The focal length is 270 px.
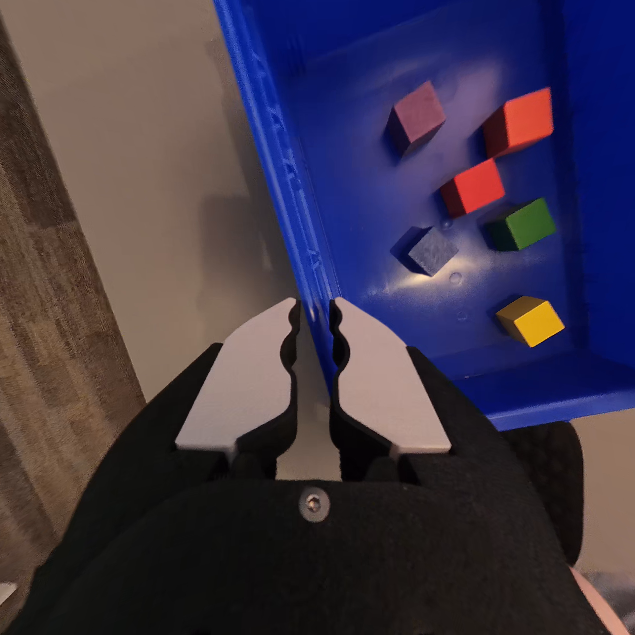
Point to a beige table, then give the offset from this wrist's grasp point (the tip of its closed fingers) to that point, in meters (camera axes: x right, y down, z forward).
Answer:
(154, 172), offset (-0.130, -0.109, 0.070)

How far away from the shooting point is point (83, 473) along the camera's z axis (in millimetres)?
1204

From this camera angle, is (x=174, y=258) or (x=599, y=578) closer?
(x=174, y=258)

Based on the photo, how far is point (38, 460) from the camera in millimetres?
1209

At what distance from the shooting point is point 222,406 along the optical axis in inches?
2.83

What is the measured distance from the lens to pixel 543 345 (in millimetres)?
216

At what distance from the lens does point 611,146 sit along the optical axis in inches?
6.46

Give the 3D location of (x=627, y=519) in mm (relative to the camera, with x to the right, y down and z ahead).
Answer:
(284, 184, 244)

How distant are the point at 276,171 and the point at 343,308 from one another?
6.7cm

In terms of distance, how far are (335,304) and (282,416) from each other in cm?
6.2

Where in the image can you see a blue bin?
(275, 120)

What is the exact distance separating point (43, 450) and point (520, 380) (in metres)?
1.792

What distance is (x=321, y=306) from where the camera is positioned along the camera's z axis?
14.6 centimetres

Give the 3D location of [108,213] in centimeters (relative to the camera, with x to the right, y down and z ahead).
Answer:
(-17.6, -8.8, 22.4)

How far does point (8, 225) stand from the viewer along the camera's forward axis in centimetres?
99.3

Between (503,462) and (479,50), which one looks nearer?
(503,462)

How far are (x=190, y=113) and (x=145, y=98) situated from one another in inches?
1.43

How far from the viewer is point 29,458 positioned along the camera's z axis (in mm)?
1212

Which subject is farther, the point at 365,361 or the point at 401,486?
the point at 365,361
